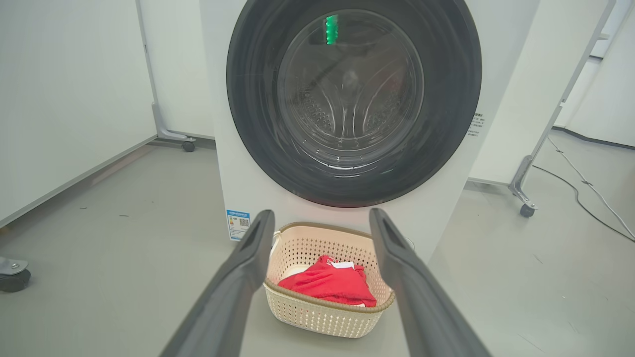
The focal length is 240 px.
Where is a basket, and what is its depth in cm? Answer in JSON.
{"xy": [307, 241], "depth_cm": 63.2}
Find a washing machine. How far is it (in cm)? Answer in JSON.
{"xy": [358, 83], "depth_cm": 49.8}
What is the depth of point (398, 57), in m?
0.454
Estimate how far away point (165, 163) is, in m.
1.059
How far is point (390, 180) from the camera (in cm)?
52.6
